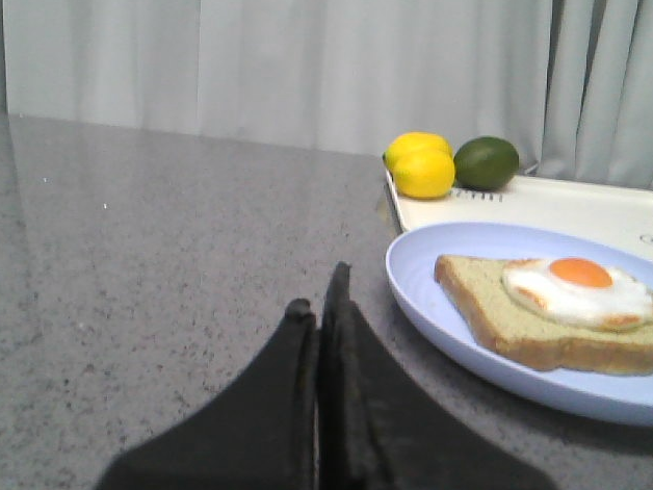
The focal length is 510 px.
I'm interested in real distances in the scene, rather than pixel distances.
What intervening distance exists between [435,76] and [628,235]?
34.8cm

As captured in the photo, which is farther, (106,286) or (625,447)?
(106,286)

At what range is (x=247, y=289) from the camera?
13.74 inches

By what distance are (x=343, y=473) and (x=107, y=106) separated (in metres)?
0.805

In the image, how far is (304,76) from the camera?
0.742 meters

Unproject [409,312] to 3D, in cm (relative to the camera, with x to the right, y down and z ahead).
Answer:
(4.7, 3.8, 29.3)

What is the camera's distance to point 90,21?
715mm

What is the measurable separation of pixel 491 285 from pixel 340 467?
0.284 m

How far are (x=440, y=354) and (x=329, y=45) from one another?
1.816 ft

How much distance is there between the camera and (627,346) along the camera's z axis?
288 millimetres

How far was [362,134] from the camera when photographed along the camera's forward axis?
777 mm

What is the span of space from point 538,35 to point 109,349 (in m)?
0.688

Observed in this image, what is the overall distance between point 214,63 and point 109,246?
432 millimetres

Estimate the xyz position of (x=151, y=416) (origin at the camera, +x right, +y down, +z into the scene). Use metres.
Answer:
(-0.078, 0.076, 0.232)

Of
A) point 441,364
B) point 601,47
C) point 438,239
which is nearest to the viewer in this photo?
point 441,364

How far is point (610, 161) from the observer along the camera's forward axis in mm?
782

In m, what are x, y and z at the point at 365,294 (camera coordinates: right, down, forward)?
(0.027, 0.035, 0.359)

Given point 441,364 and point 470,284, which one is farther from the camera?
point 470,284

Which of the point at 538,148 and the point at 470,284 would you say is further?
the point at 538,148

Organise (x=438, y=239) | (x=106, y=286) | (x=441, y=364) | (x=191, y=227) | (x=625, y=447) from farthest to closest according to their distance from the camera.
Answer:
(x=191, y=227) → (x=438, y=239) → (x=106, y=286) → (x=441, y=364) → (x=625, y=447)

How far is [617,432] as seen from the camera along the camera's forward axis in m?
0.255

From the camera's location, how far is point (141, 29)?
717mm

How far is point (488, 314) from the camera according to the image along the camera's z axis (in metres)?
0.302
